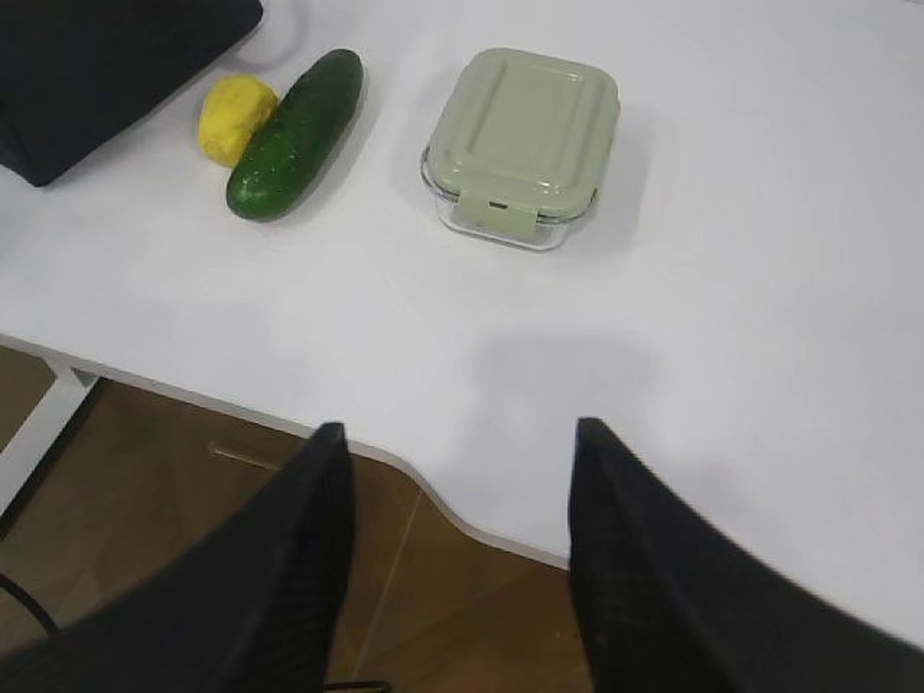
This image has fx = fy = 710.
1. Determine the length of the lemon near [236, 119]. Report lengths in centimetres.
It comes to about 6 cm.
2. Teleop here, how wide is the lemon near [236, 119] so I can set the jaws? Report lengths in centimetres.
I'd put it at 4 cm.
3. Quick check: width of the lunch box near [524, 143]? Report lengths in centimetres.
My estimate is 11 cm.
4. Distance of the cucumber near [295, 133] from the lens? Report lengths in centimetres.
Approximately 45 cm.
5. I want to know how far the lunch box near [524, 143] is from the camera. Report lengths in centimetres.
It's 43 cm away.
